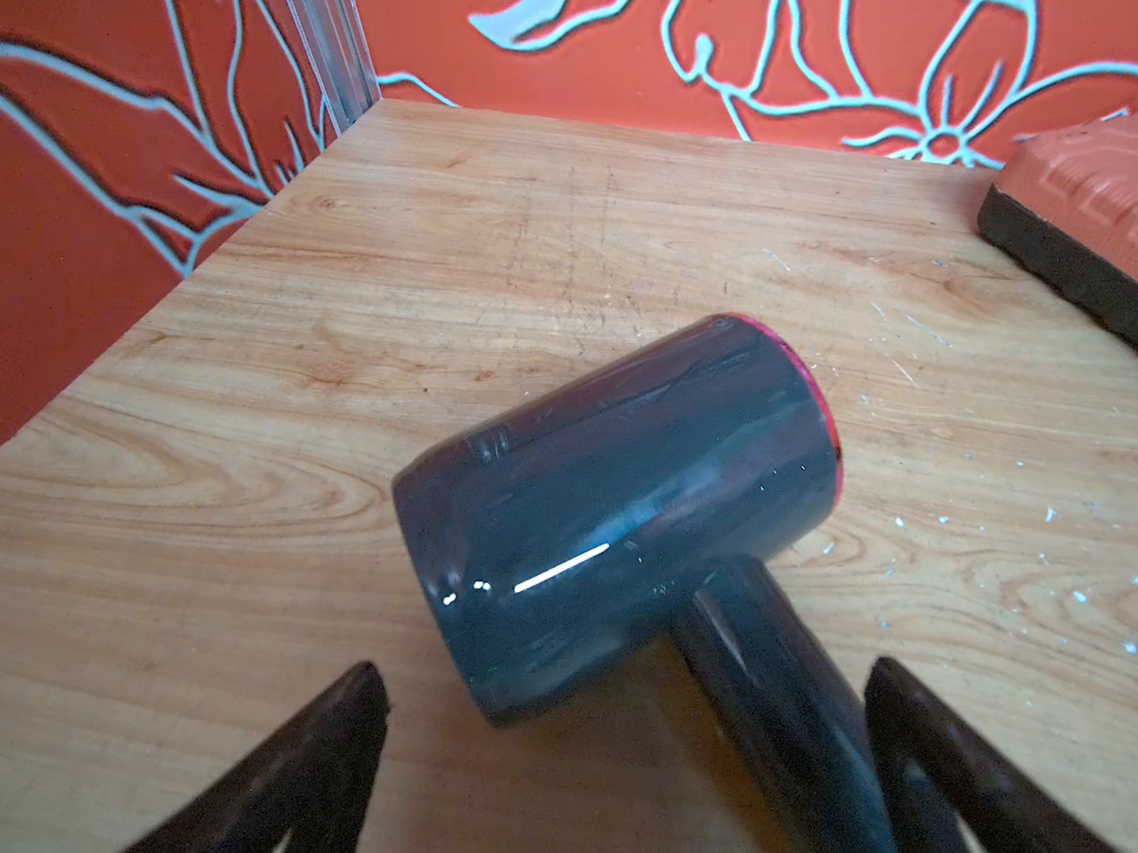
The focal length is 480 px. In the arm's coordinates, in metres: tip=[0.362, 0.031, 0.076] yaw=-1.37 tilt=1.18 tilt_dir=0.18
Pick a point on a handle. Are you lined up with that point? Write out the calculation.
Handle: at (785, 703)
Where the gripper would land, going straight down: (613, 738)
Offset right in the picture ≈ 0.037 m
Offset up in the picture ≈ 0.000 m
Picture right, in the arm's axes = (cos(yaw), sin(yaw)) = (cos(-1.37), sin(-1.37)) = (0.199, -0.980)
Picture up, in the arm's axes = (-sin(yaw), cos(yaw)) = (0.980, 0.199)
Move = offset right * picture right + offset up * picture up = 0.037 * (0.199, -0.980) + 0.000 * (0.980, 0.199) = (0.007, -0.036) m
New position = tip + move = (0.362, 0.031) + (0.007, -0.036) = (0.369, -0.005) m
Length of the move = sqrt(0.007^2 + (-0.036)^2) = 0.037 m
Lined up (within 0.02 m)? 0.037 >= 0.02, so no
